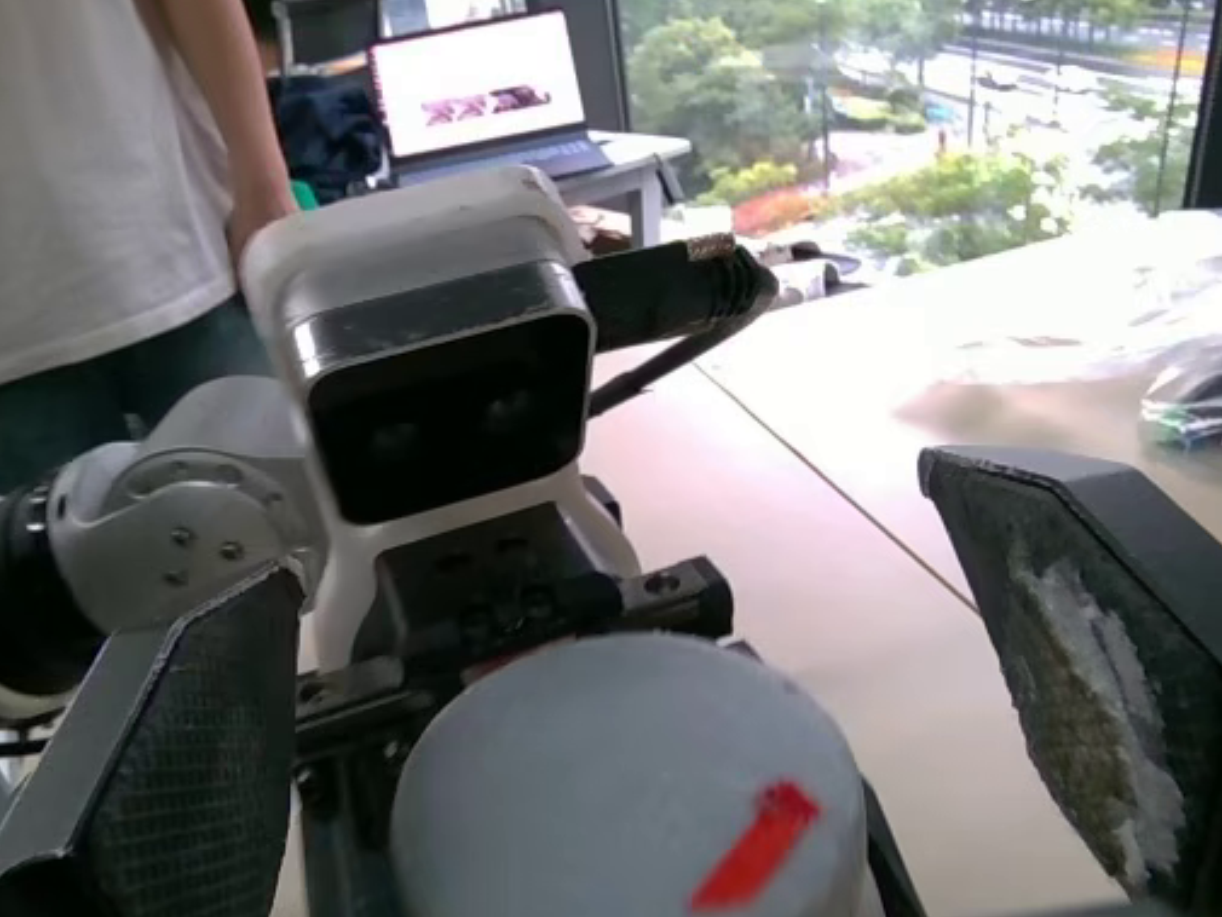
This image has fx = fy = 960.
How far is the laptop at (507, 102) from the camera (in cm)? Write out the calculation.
Physical size ≈ 26.6 cm
Endpoints: (386, 125), (578, 89)
Apparent size = √((578 − 386)² + (125 − 89)²) = 195 px
Depth = focal length × physical size / apparent size = 960 × 26.6 / 195 = 131.0 cm
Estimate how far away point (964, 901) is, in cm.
27.1
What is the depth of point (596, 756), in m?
0.087
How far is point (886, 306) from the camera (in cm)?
67.9
